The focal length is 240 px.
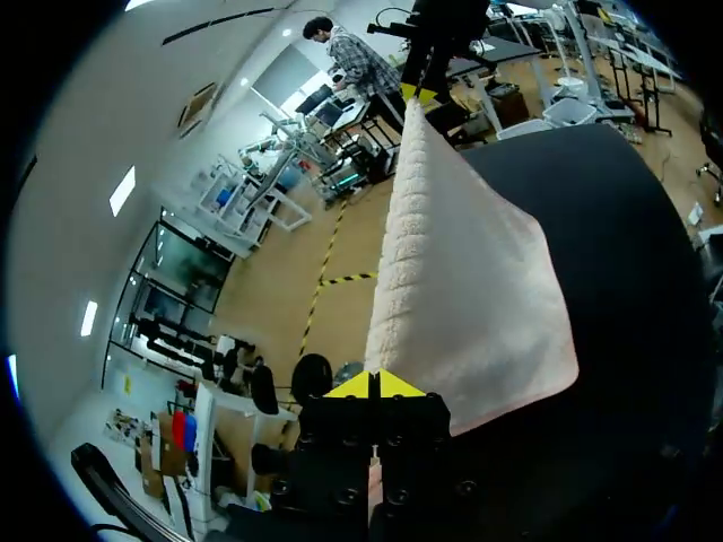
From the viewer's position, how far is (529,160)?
0.446m

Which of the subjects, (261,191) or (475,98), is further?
(261,191)

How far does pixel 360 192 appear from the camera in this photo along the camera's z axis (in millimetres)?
2299

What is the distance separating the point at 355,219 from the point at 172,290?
343.9cm

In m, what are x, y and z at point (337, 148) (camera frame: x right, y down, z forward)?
(-0.396, -1.554, 2.516)

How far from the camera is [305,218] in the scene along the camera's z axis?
2.689 metres

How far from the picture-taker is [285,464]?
1211mm

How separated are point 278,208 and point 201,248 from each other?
160.2 centimetres

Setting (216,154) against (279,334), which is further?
(216,154)

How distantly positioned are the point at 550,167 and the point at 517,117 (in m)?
1.714

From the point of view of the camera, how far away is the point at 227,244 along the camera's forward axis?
326.1 cm

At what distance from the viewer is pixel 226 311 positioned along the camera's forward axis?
126.44 inches

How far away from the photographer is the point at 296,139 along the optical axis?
6.867 feet

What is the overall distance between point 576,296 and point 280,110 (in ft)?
15.695

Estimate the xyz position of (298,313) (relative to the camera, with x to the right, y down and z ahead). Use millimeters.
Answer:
(-626, 294, 2010)

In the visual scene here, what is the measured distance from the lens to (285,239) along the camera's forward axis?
289.2 centimetres

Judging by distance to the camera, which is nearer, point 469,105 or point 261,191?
point 469,105
